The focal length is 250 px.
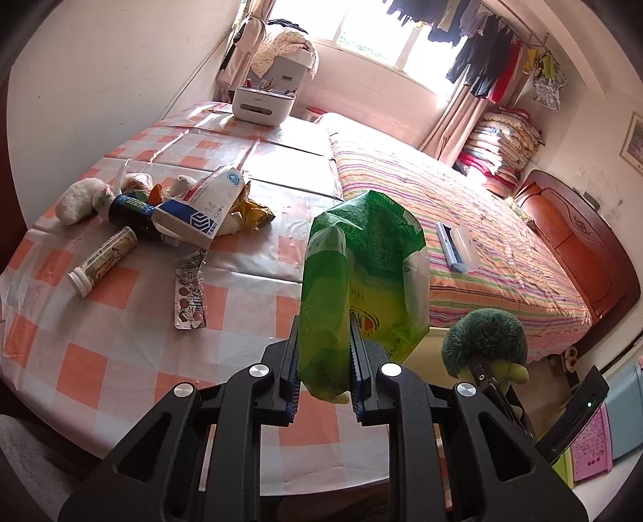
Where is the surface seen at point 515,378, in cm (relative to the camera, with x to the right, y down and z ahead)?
(19.4, 11.5, 17.2)

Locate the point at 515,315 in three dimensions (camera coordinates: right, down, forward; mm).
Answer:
(551, 146, 540)

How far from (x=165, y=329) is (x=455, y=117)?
308.0 centimetres

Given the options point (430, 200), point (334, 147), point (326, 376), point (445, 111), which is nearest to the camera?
point (326, 376)

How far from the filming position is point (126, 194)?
10.22 inches

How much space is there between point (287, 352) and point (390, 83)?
2950 millimetres

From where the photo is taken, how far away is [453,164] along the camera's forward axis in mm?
2364

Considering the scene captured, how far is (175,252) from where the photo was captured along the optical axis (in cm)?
27.1

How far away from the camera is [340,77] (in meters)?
2.065

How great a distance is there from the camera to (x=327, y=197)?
0.500 m

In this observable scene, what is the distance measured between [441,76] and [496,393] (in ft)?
10.492

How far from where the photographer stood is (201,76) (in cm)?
96.4

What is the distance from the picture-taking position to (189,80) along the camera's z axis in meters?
0.862

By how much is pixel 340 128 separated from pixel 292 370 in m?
1.238

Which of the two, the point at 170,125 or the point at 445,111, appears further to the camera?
the point at 445,111

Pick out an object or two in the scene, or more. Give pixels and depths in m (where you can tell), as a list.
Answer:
- carton [201, 213]: 0.246 m
- tube [103, 261]
- worktop [121, 361]: 0.159 m
- blister pack [189, 293]: 0.233 m

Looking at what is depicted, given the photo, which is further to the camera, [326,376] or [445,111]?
[445,111]

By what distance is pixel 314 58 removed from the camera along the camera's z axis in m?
1.546
